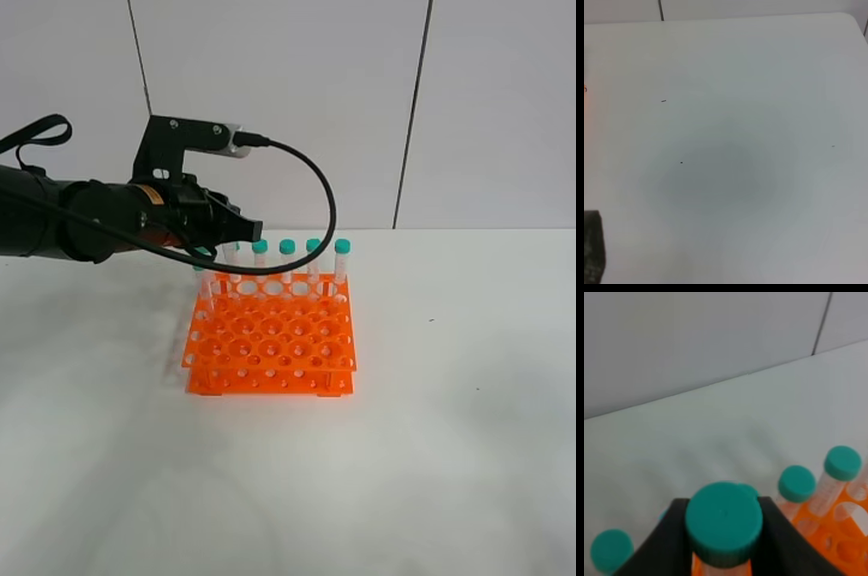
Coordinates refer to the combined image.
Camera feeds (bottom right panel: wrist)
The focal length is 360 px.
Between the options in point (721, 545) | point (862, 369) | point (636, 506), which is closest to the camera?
point (721, 545)

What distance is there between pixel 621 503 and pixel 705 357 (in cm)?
19.0

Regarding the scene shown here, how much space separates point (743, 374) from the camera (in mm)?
465

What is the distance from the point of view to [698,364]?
0.42m

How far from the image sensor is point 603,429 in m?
0.40

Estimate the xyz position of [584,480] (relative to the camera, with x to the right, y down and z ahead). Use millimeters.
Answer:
(-141, 46, 355)

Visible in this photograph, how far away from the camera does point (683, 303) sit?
35.5 centimetres

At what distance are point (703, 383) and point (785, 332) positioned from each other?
11.7 centimetres

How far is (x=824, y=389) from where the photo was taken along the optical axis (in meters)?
0.44

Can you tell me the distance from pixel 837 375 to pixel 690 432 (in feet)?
0.65

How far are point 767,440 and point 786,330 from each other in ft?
0.47

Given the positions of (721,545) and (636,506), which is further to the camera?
(636,506)

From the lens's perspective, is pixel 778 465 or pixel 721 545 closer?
pixel 721 545

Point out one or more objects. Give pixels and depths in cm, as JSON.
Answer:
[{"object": "test tube", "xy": [724, 519], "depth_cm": 9.2}]

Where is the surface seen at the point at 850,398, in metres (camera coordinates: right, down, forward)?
(0.144, -0.042, 0.428)

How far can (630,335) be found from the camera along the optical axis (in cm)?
35.7

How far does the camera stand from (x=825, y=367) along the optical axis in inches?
18.29

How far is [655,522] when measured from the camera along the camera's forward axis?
0.33 m
